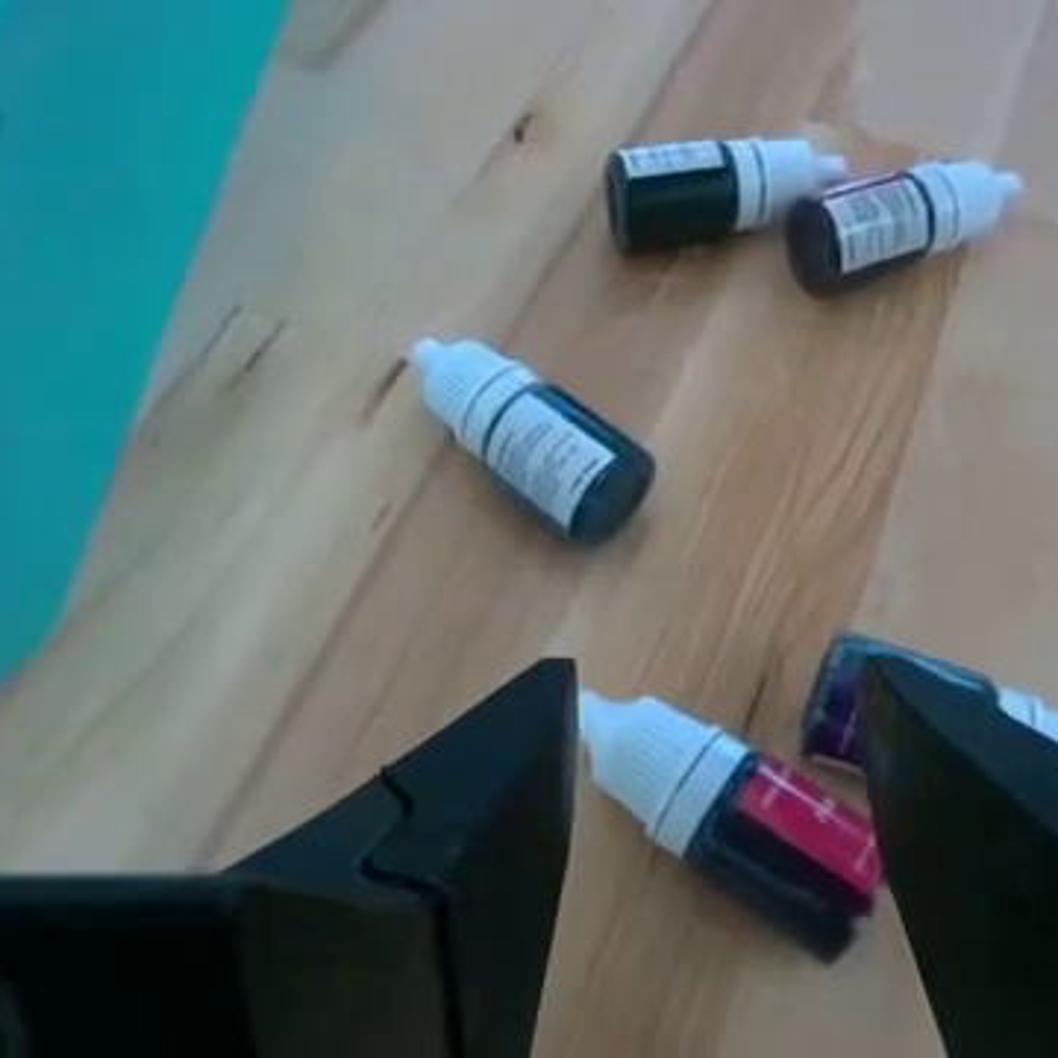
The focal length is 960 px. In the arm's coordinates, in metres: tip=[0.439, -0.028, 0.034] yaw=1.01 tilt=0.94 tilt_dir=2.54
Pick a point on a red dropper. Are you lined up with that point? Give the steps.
Red dropper: at (727, 815)
Going straight down, the gripper lands at: (706, 767)
Gap right in the picture ≈ 0.002 m
Gap up in the picture ≈ -0.006 m
Picture right, in the arm's axes = (cos(yaw), sin(yaw)) = (cos(1.01), sin(1.01)) = (0.532, 0.847)
Picture up, in the arm's axes = (-sin(yaw), cos(yaw)) = (-0.847, 0.532)
Move = gap right × picture right + gap up × picture up = 0.002 × (0.532, 0.847) + (-0.006) × (-0.847, 0.532) = (0.006, -0.001) m
Goal = tip + move = (0.439, -0.028) + (0.006, -0.001) = (0.445, -0.029) m
Length of the move = √(0.006² + (-0.001)²) = 0.006 m
Lined up (within 0.02 m)? 0.006 < 0.02, so yes
